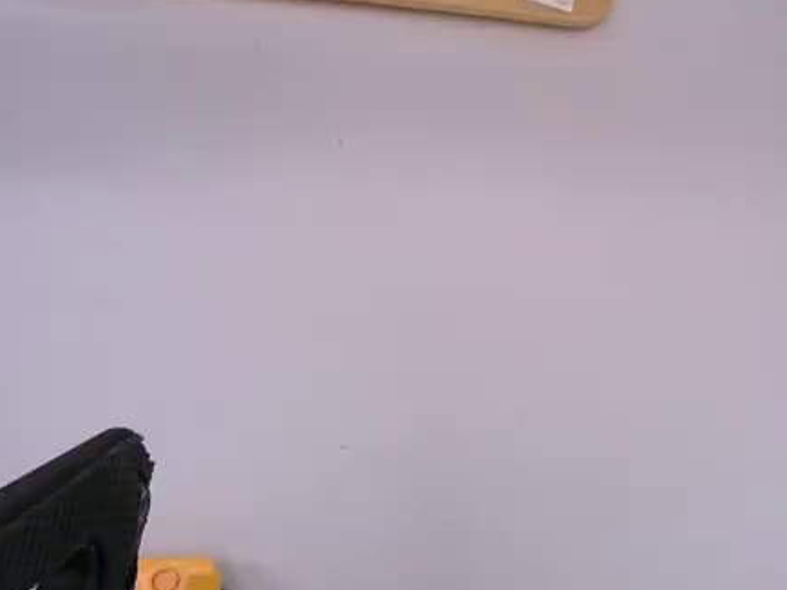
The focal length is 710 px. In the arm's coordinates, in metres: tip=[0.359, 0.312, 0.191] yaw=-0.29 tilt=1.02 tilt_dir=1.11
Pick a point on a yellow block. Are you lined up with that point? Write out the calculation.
Yellow block: at (178, 587)
Going straight down, the gripper lands at: (347, 575)
Offset right in the image ≈ -0.061 m
Offset up in the image ≈ -0.006 m
Image right, in the arm's axes = (cos(yaw), sin(yaw)) = (cos(-0.29), sin(-0.29)) = (0.958, -0.286)
Image up, in the arm's axes = (-sin(yaw), cos(yaw)) = (0.286, 0.958)
Move = offset right × image right + offset up × image up = -0.061 × (0.958, -0.286) + (-0.006) × (0.286, 0.958) = (-0.060, 0.012) m
Target = tip + move = (0.359, 0.312) + (-0.060, 0.012) = (0.299, 0.324) m
Length of the move = √((-0.060)² + 0.012²) = 0.061 m
Lined up (within 0.02 m)? 0.061 ≥ 0.02, so no
